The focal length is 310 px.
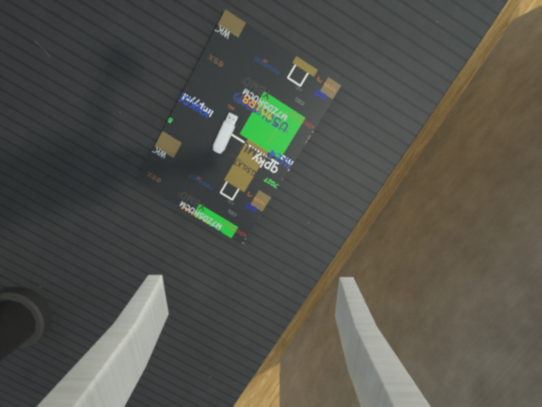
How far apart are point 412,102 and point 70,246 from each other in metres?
0.511

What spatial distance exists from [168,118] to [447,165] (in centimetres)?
81.7

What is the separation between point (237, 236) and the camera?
42.2 centimetres

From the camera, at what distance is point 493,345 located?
19.32 inches

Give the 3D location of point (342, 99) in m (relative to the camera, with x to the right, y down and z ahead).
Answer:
(0.091, -0.132, 0.392)

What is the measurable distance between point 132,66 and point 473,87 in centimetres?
106.0

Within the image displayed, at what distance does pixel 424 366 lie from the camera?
59.1 centimetres

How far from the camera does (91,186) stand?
0.428 meters

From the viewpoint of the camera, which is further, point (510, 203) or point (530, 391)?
point (510, 203)

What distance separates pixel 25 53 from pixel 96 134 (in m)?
0.129

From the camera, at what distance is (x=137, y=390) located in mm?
495

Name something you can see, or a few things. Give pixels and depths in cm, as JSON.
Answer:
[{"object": "plug", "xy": [224, 133], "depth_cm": 38.5}, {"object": "book", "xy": [258, 138], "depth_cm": 39.4}]

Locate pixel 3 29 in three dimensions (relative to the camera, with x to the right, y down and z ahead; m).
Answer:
(-0.339, -0.221, 0.390)

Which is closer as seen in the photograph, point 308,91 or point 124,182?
point 308,91

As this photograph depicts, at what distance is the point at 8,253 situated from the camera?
453 mm

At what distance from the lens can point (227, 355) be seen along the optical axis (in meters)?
0.475

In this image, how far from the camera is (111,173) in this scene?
423 mm

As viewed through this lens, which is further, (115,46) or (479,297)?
(479,297)
